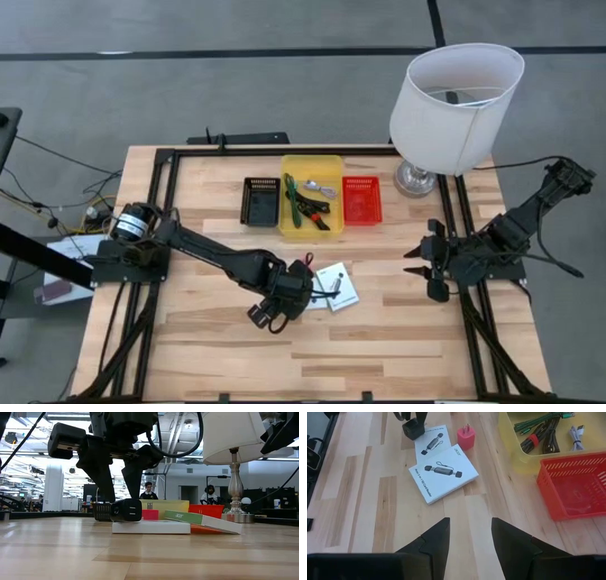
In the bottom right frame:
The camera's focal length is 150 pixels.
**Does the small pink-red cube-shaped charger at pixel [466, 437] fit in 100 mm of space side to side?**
Yep

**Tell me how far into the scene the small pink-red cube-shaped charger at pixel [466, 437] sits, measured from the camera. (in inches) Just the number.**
13.0

